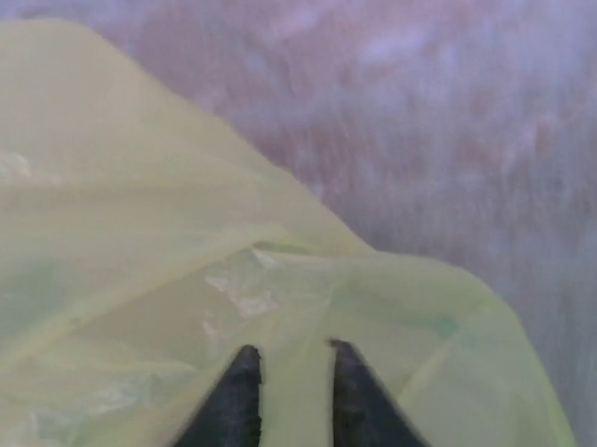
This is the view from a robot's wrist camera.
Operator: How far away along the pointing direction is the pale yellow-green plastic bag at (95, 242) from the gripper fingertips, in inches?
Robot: 3.7 in
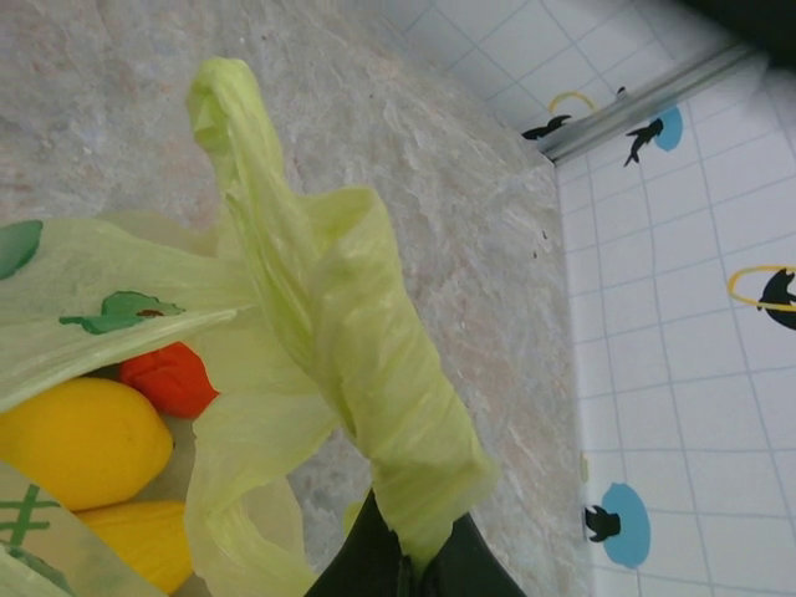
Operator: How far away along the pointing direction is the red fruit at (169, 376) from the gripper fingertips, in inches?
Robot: 5.3 in
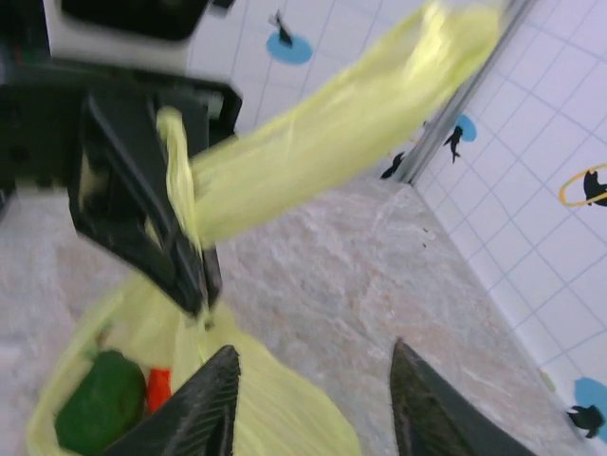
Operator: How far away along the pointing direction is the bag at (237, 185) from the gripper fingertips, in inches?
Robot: 2.0 in
